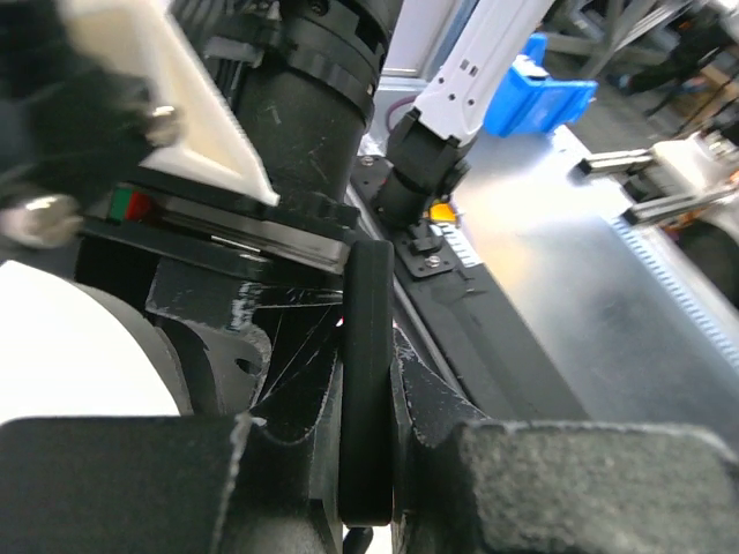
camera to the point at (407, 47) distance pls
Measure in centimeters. 73.4
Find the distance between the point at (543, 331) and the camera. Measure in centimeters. 55.6
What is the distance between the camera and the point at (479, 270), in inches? 22.6
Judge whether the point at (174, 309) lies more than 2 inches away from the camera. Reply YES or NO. YES
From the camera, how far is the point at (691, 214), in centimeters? 90.9
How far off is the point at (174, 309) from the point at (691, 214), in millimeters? 1064
